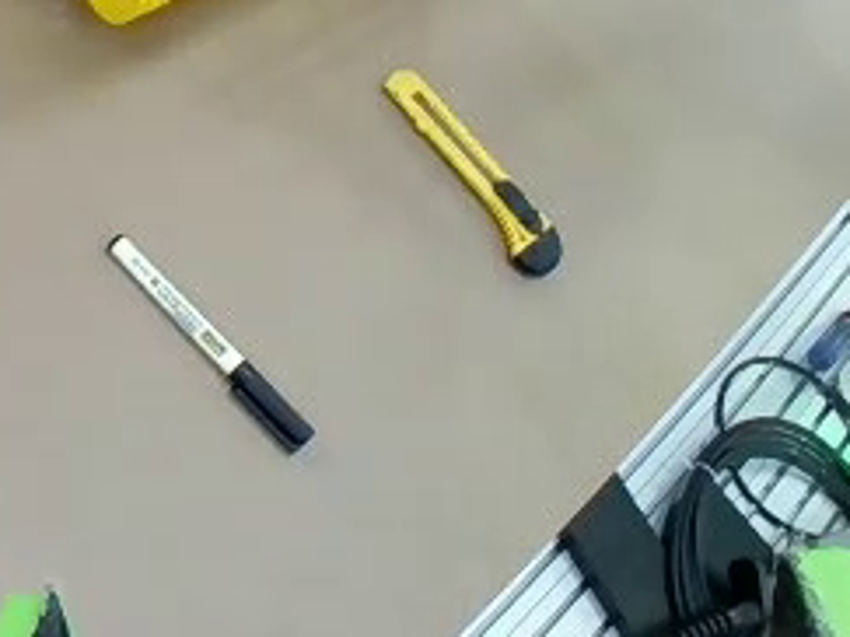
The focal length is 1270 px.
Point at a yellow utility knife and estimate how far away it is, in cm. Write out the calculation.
Position in the image: (529, 239)
Edges: (404, 70), (551, 270)
Span in the image = √((551 − 404)² + (270 − 70)²) = 248 px
Actual span ≈ 14.5 cm
Depth = focal length × actual span / span in the image = 1270 × 14.5 / 248 = 74.3 cm
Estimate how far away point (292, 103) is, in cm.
70.9
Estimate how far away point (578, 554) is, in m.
0.806
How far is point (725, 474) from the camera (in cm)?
88.5
